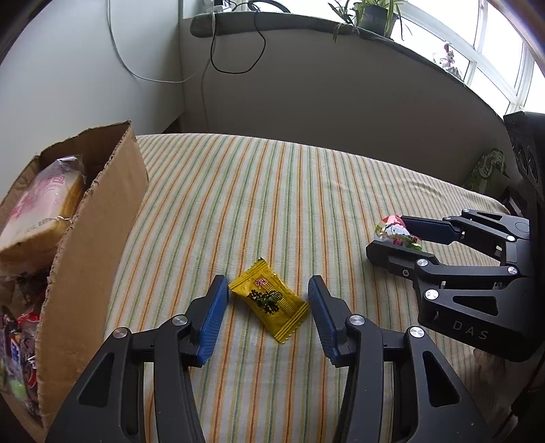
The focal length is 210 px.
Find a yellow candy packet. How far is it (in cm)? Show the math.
Location: (279, 308)
Endpoints: (256, 314), (285, 285)
Size in the image = √((285 - 256)² + (314 - 285)²) = 41 px
Actual size ≈ 2.3 cm
Depth = focal length × actual size / size in the image = 210 × 2.3 / 41 = 11.8 cm
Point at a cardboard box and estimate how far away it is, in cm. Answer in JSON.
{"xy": [112, 171], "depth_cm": 10.0}
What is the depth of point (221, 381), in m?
0.09
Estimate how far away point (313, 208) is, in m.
0.17
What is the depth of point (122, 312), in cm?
10.1
